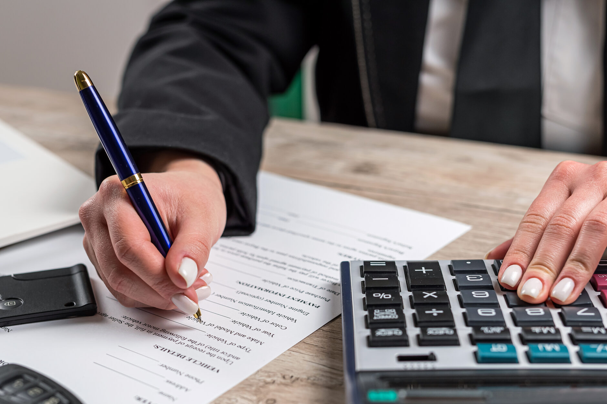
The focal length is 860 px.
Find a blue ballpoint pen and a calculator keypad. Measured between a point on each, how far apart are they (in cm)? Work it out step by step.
Blue ballpoint pen: pixel (124, 165), depth ~ 43.7 cm
Calculator keypad: pixel (504, 321), depth ~ 39.0 cm
Gap in the image plane ~ 19.7 cm
Depth gap = 43.7 - 39.0 = 4.7 cm
Distance = sqrt(gap in the image plane**2 + depth gap**2) = sqrt(19.7**2 + 4.7**2) = 20.3 cm
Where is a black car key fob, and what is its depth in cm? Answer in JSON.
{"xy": [20, 403], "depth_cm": 36.2}
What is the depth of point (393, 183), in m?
0.601
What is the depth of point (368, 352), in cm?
37.2
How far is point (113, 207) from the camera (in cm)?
44.9
